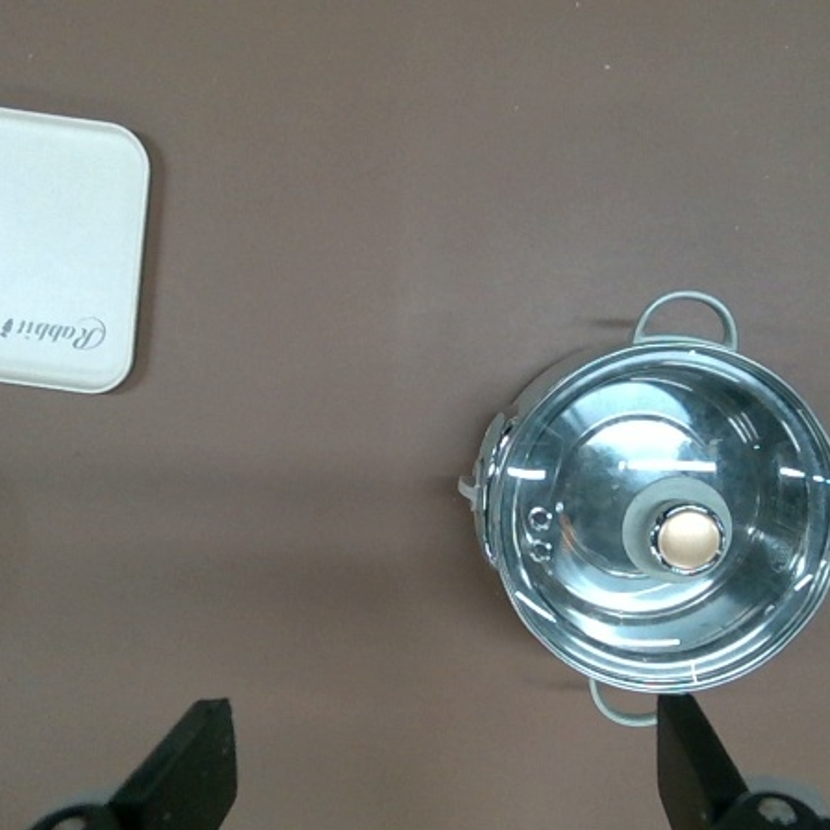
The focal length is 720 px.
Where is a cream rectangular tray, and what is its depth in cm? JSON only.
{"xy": [21, 204], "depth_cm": 58.9}
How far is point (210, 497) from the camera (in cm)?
61.9
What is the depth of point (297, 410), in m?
0.613
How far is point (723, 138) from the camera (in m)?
0.593
